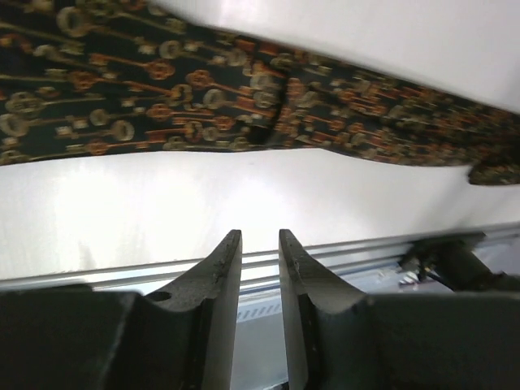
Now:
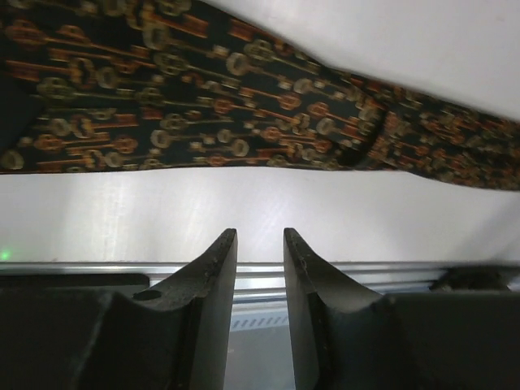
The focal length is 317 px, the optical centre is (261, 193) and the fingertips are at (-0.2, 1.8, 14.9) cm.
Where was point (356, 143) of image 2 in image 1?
[257, 118]
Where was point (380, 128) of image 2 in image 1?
[283, 99]
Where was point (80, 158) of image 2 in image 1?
out of view
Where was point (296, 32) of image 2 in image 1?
out of view
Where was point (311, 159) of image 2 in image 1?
[215, 139]
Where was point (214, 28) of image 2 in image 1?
out of view
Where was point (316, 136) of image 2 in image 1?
[211, 111]
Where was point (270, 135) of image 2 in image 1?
[159, 113]
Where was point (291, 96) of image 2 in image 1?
[159, 62]
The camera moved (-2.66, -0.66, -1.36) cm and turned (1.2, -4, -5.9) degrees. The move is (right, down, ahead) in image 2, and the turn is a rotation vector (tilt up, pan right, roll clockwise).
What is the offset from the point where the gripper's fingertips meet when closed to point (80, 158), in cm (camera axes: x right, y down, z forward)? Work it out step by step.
In image 1: out of view, so can't triangulate
Depth ≈ 15.7 cm
Right of the camera ≈ -9.1 cm
Down from the camera ≈ -1.8 cm
From the fingertips = (right, down, depth) - fingertips = (-9.1, -1.8, 15.7) - (-0.2, 1.8, 14.9) = (-8.9, -3.6, 0.8) cm
Between the fingers? no
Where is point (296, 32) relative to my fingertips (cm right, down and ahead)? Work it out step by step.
In image 1: out of view, so can't triangulate
Depth ≈ 15.1 cm
Right of the camera = (x - centre x) · depth / focal length = (296 - 261) · 15.1 / 317 = 1.7 cm
Down from the camera = (y - centre y) · depth / focal length = (32 - 193) · 15.1 / 317 = -7.7 cm
From the fingertips = (right, down, depth) - fingertips = (1.7, -7.7, 15.1) - (-0.2, 1.8, 14.9) = (1.9, -9.5, 0.2) cm
Between the fingers? no
